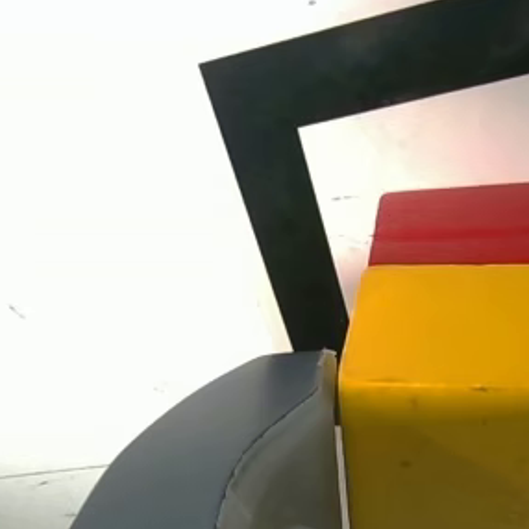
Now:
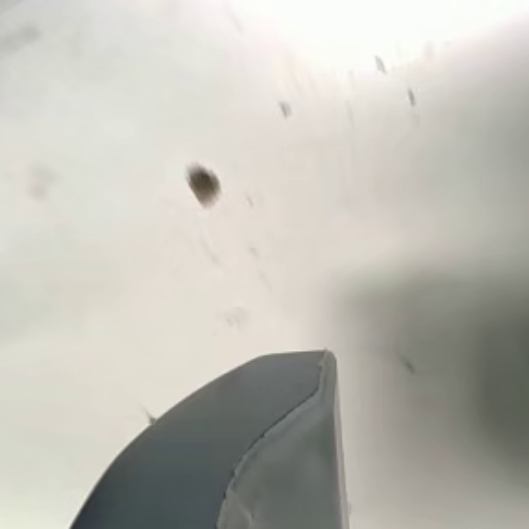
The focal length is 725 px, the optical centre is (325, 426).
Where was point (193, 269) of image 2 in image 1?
out of view
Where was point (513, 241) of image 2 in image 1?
out of view
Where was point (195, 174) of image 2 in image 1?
out of view
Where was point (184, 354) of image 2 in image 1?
out of view
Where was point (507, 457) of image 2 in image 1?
out of view
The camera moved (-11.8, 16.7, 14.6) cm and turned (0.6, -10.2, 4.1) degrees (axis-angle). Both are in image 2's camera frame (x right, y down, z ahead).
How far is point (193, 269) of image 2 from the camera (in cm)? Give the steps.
In image 1: out of view, so can't triangulate
Estimated depth ≈ 22.8 cm
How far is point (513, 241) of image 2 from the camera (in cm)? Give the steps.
In image 1: out of view, so can't triangulate
Estimated depth ≈ 19.9 cm
